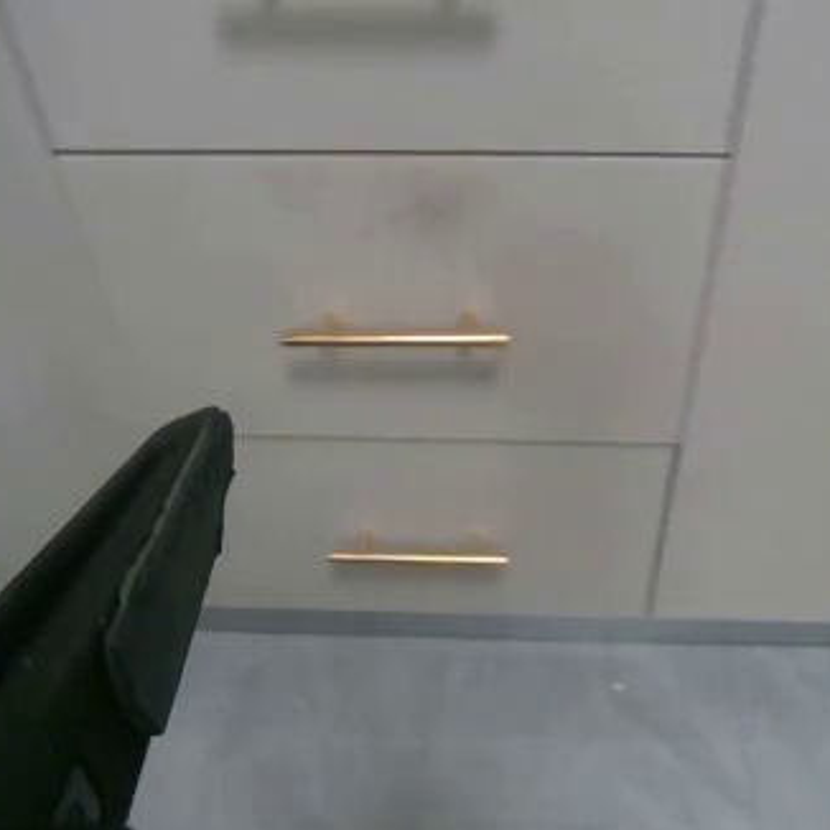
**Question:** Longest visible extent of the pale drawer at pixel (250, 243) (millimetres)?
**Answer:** about 397 mm

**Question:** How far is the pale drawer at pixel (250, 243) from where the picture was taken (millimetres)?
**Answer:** about 534 mm

